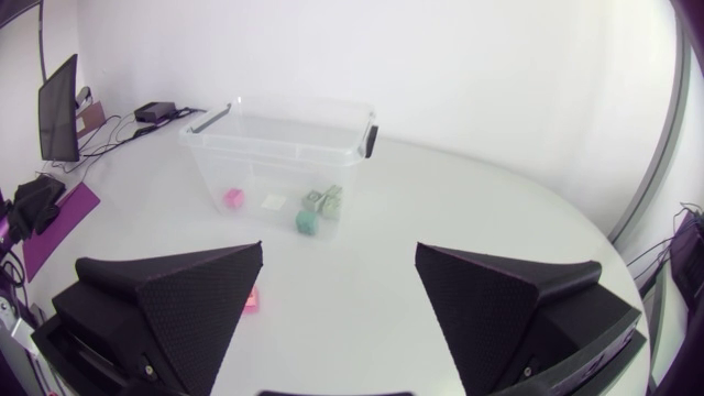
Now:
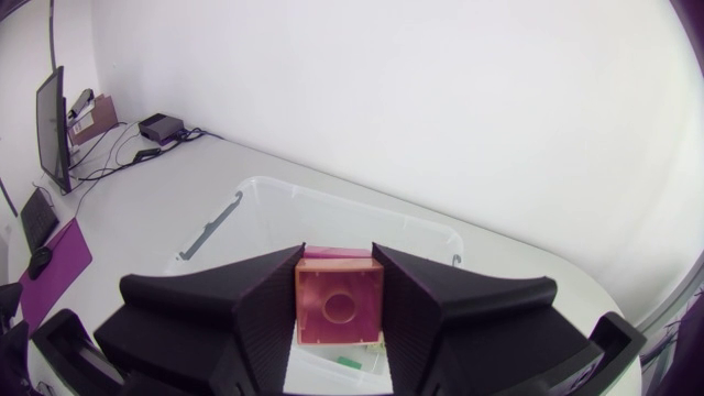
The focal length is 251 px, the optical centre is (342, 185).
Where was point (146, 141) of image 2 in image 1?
[142, 124]
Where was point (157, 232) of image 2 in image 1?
[159, 171]
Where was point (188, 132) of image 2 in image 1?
[179, 111]
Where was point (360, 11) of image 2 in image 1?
out of view
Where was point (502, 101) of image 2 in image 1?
[416, 42]
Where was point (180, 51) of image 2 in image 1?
[172, 44]
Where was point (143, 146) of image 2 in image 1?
[140, 126]
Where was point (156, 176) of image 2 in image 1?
[155, 141]
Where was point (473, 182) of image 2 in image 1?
[408, 108]
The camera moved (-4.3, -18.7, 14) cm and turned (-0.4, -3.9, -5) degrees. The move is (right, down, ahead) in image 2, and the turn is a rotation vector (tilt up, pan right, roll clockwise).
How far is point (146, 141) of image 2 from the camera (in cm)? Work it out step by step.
Match in image 1: (142, 124)
Lens distortion: too large to triangulate
Depth by eye ≈ 75.7 cm
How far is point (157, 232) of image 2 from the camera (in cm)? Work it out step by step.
Match in image 1: (159, 171)
Lens distortion: too large to triangulate
Depth by eye ≈ 43.4 cm
